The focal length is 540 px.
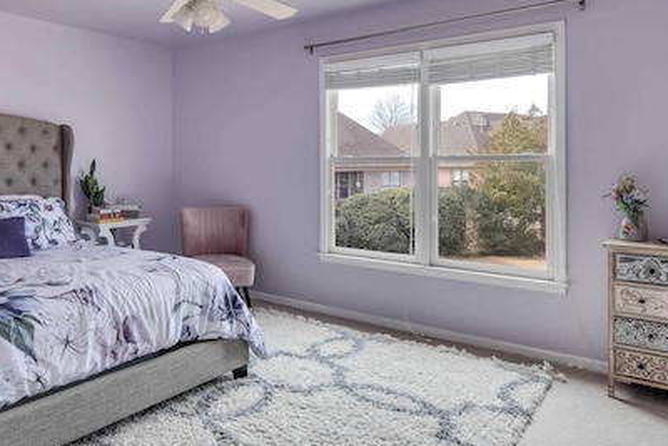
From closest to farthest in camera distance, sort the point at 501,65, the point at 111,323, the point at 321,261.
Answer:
the point at 111,323, the point at 501,65, the point at 321,261

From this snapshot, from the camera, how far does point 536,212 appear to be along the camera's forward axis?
11.9ft

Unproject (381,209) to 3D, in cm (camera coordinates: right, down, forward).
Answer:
(35, -11, 420)

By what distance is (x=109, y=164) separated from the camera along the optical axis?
458cm

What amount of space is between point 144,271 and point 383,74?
2.34m

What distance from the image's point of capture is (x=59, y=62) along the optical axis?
161 inches

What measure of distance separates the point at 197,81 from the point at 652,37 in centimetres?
354

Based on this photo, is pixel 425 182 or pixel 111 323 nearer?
pixel 111 323

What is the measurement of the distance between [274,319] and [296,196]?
1019mm

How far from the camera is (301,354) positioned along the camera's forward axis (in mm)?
3423

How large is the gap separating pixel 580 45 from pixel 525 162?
758 millimetres

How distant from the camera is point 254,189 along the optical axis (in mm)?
4680

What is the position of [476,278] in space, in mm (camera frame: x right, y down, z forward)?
(915, 350, 3730)

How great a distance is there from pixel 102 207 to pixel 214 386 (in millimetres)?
2158

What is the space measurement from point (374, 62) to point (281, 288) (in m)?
2.03

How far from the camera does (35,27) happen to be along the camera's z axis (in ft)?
12.7

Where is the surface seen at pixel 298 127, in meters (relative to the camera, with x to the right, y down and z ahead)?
(-0.31, -0.79, 4.38)

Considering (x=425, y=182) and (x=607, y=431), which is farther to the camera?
(x=425, y=182)

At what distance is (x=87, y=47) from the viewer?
428cm

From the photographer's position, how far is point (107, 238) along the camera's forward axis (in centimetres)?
425

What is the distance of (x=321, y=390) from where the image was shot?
2.93 meters

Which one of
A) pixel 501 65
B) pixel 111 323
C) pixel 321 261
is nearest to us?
pixel 111 323

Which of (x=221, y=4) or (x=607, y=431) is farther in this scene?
(x=221, y=4)
